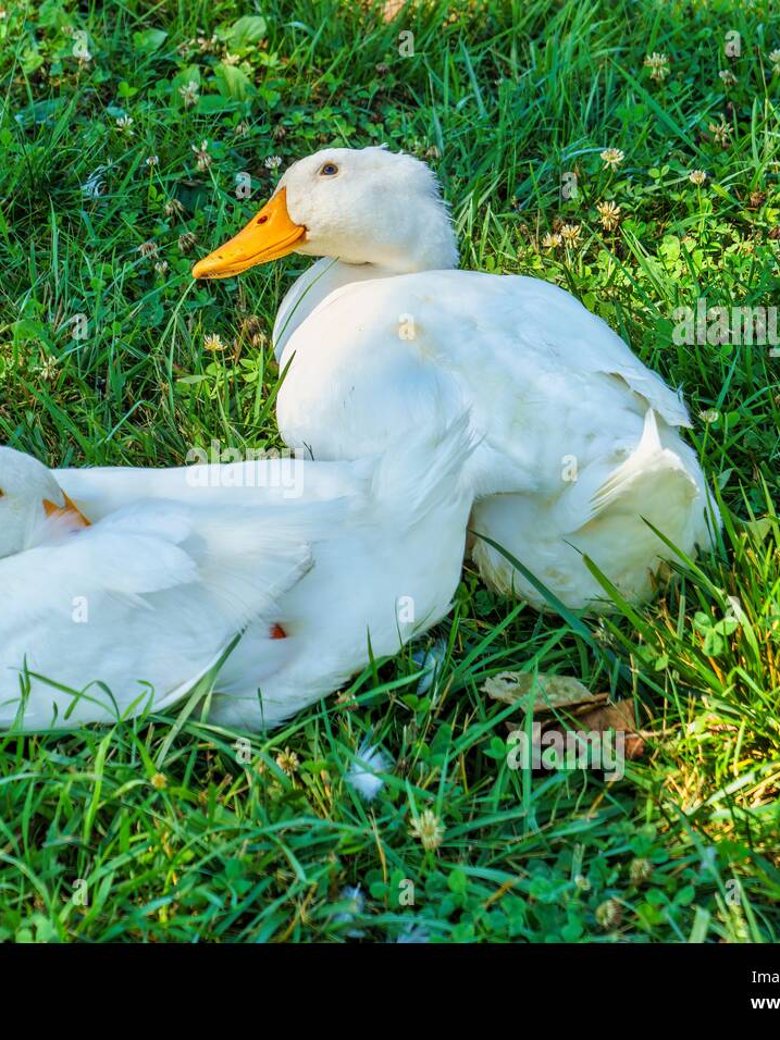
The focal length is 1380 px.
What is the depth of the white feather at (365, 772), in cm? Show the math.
Edge pixels: (382, 749), (357, 795)
Real size ≈ 10.4 cm
Size in the image = sqrt((382 - 357)^2 + (795 - 749)^2) = 52 px
Depth = focal length * real size / size in the image = 1380 * 10.4 / 52 = 276.0 cm
